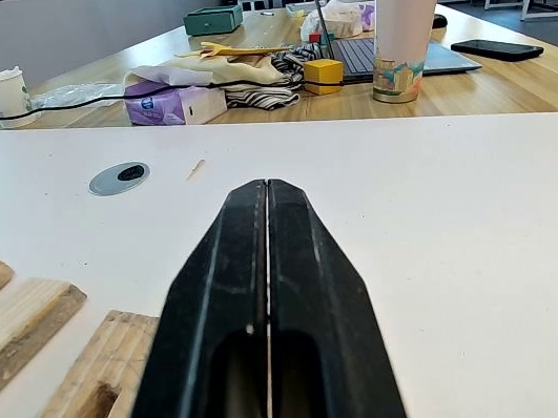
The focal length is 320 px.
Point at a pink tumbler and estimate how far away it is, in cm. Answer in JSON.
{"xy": [405, 26], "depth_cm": 39.4}
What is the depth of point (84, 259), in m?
0.236
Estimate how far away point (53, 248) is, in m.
0.252
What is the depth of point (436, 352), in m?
0.155
